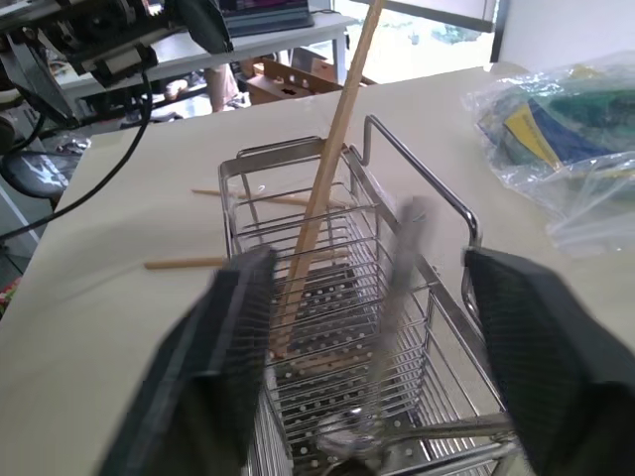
Prompt: From the camera, how far is the spot at (594, 255)?
Response: It's roughly 344 mm from the lens.

Prompt: Is the spot at (16, 291) further away from the camera than the spot at (121, 47)?
Response: Yep.

Prompt: I want to know how far the spot at (126, 58) is from the camera.
Response: It's about 219 mm away.

